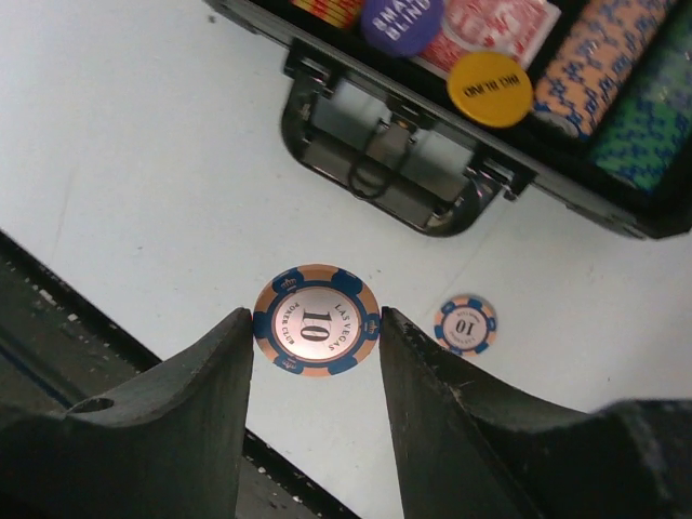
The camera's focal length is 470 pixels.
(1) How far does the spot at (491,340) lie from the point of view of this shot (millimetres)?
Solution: About 314 mm.
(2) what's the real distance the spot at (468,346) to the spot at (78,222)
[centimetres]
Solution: It's about 29.0 cm.
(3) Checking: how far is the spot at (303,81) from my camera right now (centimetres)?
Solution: It's about 27.1 cm away.
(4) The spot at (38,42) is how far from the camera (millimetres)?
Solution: I'd say 317 mm.
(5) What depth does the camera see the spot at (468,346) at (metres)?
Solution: Around 0.315 m.
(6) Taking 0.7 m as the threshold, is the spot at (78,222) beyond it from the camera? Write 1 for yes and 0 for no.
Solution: 0
